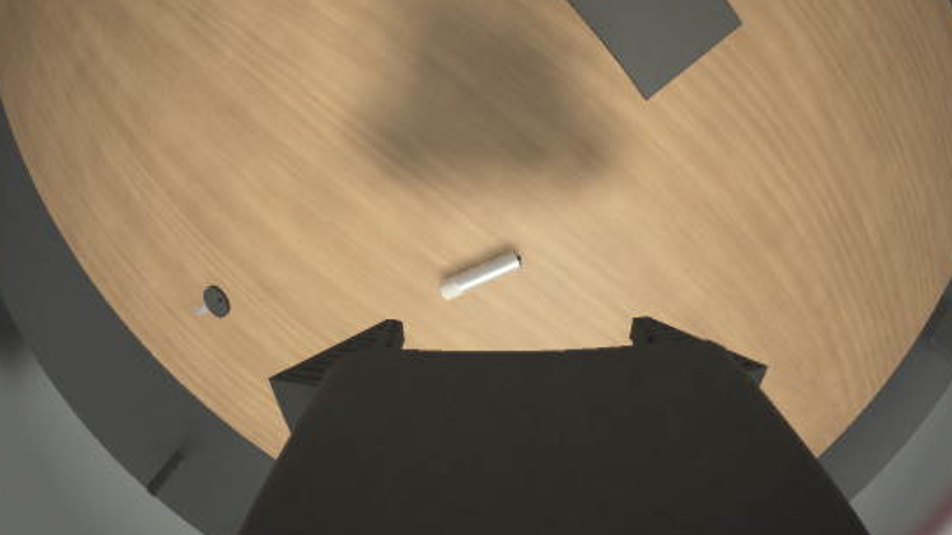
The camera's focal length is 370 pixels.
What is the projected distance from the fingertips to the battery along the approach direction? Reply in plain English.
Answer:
The approach depth from the fingertips to the battery is about 67 millimetres.
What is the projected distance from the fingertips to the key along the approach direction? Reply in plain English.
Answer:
The approach depth from the fingertips to the key is about 80 millimetres.
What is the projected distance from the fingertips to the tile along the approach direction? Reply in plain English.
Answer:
The approach depth from the fingertips to the tile is about 72 millimetres.
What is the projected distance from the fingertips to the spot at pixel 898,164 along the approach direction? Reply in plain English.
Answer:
The approach depth from the fingertips to the spot at pixel 898,164 is about 65 millimetres.
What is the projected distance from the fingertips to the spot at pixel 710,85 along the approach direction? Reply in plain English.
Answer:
The approach depth from the fingertips to the spot at pixel 710,85 is about 73 millimetres.
